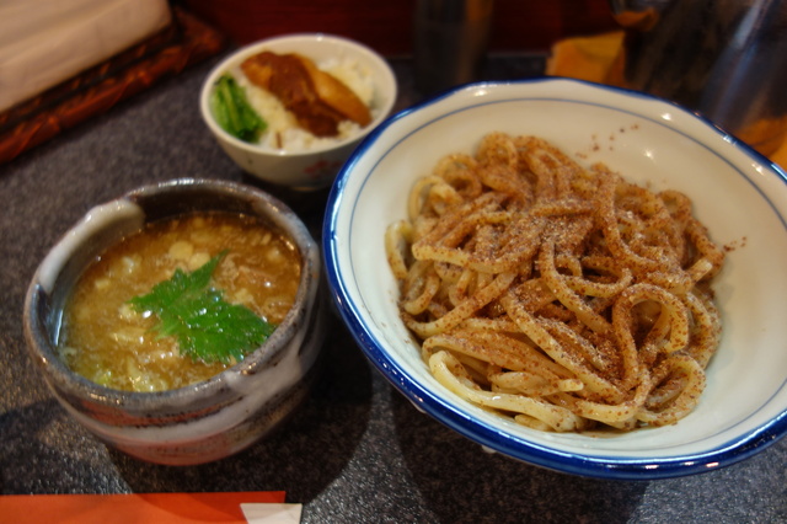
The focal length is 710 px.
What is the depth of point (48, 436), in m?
0.306
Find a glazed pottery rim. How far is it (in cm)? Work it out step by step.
Position in the image: (225, 375)
Opposite edges: (53, 383), (309, 233)
Size in the image = sqrt((309 - 53)^2 + (383 - 233)^2) = 297 px
Physical size ≈ 10.7 cm
Distance from the camera = focal length * physical size / size in the image = 710 * 10.7 / 297 = 25.6 cm
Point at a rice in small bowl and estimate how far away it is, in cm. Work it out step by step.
Position in the image: (284, 129)
Opposite edges: (225, 151), (387, 65)
Size in the image = sqrt((387 - 225)^2 + (151 - 65)^2) = 183 px
Physical size ≈ 10.1 cm
Distance from the camera = focal length * physical size / size in the image = 710 * 10.1 / 183 = 39.2 cm
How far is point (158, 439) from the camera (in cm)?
25.4
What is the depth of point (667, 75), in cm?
36.5
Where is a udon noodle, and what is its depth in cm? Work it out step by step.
Position in the image: (557, 288)
Opposite edges: (407, 212), (705, 364)
Size in the image = sqrt((705 - 407)^2 + (364 - 212)^2) = 335 px
Physical size ≈ 13.7 cm
Distance from the camera = focal length * physical size / size in the image = 710 * 13.7 / 335 = 29.0 cm
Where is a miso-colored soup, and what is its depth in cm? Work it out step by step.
Position in the image: (154, 262)
Opposite edges: (60, 356), (284, 238)
Size in the image = sqrt((284 - 60)^2 + (356 - 238)^2) = 253 px
Physical size ≈ 10.9 cm
Distance from the camera = focal length * physical size / size in the image = 710 * 10.9 / 253 = 30.6 cm
